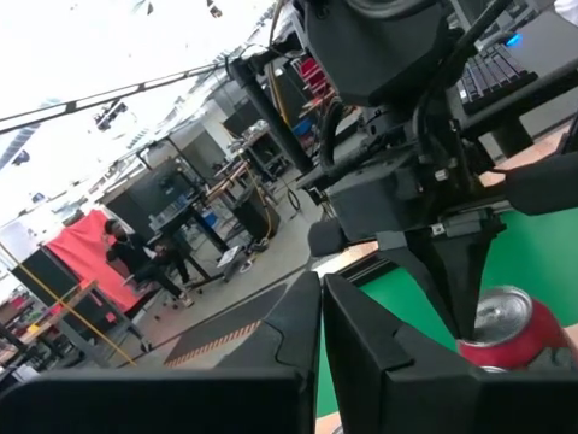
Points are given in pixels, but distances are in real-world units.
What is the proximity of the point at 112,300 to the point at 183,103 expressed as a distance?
2734 mm

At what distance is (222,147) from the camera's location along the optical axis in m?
5.509

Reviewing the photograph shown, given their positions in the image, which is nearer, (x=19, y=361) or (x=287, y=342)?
(x=287, y=342)

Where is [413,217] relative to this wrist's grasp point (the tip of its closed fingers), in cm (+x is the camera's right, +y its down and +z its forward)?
(5.6, -2.0, 9.6)

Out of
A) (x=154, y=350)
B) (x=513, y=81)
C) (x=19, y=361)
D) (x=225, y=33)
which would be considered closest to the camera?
(x=513, y=81)

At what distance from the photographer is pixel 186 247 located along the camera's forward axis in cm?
469.7

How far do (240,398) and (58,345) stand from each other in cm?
531.7

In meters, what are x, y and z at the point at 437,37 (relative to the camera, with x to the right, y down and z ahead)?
(0.071, -0.085, 0.185)

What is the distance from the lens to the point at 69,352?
4.398 metres

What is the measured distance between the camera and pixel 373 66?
19.4cm

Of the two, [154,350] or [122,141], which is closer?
[154,350]

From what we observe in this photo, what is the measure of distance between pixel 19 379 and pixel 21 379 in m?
0.011

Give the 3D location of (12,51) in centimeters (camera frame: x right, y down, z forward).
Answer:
(-238.8, -143.1, 332.5)

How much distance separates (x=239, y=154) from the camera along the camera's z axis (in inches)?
218.53

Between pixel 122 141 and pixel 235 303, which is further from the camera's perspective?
pixel 122 141

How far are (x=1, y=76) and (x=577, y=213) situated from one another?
167.24 inches

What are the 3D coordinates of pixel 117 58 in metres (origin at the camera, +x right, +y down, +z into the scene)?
(-1.894, -1.748, 4.276)

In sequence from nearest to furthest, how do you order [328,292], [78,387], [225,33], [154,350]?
[78,387] < [328,292] < [154,350] < [225,33]

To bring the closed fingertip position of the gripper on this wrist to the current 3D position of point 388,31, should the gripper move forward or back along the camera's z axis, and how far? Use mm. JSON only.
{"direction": "forward", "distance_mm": 78}

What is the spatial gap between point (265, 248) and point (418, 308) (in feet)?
12.903

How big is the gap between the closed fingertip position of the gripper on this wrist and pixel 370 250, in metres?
0.754

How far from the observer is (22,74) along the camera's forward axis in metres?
3.518

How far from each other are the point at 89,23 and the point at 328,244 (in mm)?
4375

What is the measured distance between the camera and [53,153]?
15.662 ft

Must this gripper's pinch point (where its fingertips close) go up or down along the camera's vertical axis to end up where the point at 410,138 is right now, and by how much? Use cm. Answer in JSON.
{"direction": "up", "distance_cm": 6.8}

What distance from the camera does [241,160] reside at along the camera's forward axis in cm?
547.0

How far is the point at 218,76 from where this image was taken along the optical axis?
544.6cm
